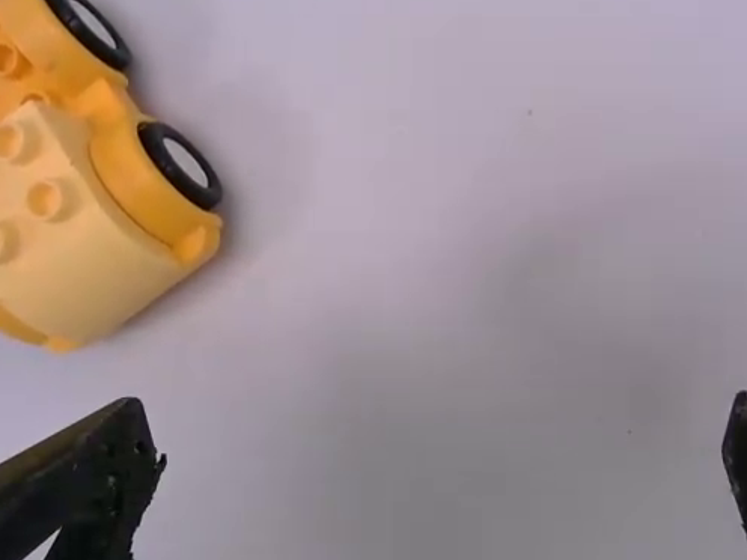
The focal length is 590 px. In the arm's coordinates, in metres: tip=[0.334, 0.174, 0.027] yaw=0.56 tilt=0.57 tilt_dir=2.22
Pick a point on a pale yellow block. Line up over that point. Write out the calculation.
Pale yellow block: at (53, 247)
Where the gripper would land: (455, 369)
Error right in the picture: about -0.086 m
Error up in the picture: about 0.032 m
Picture right, in the arm's axes = (cos(yaw), sin(yaw)) = (cos(0.56), sin(0.56)) = (0.847, 0.531)
Picture up, in the arm's axes = (-sin(yaw), cos(yaw)) = (-0.531, 0.847)
Move = error right * picture right + error up * picture up = -0.086 * (0.847, 0.531) + 0.032 * (-0.531, 0.847) = (-0.090, -0.019) m
Goal = tip + move = (0.334, 0.174) + (-0.090, -0.019) = (0.244, 0.155) m
Length of the move = sqrt((-0.090)^2 + (-0.019)^2) = 0.092 m
Lined up before moving (within 0.02 m)? 0.092 >= 0.02, so no
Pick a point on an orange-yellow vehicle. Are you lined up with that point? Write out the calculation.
Orange-yellow vehicle: at (83, 199)
Where the gripper would land: (455, 369)
Error right in the picture: about -0.080 m
Error up in the picture: about 0.042 m
Picture right, in the arm's axes = (cos(yaw), sin(yaw)) = (cos(0.56), sin(0.56)) = (0.847, 0.531)
Picture up, in the arm's axes = (-sin(yaw), cos(yaw)) = (-0.531, 0.847)
Move = error right * picture right + error up * picture up = -0.080 * (0.847, 0.531) + 0.042 * (-0.531, 0.847) = (-0.090, -0.007) m
Goal = tip + move = (0.334, 0.174) + (-0.090, -0.007) = (0.244, 0.167) m
Length of the move = sqrt((-0.090)^2 + (-0.007)^2) = 0.090 m
Lined up (within 0.02 m)? 0.090 >= 0.02, so no
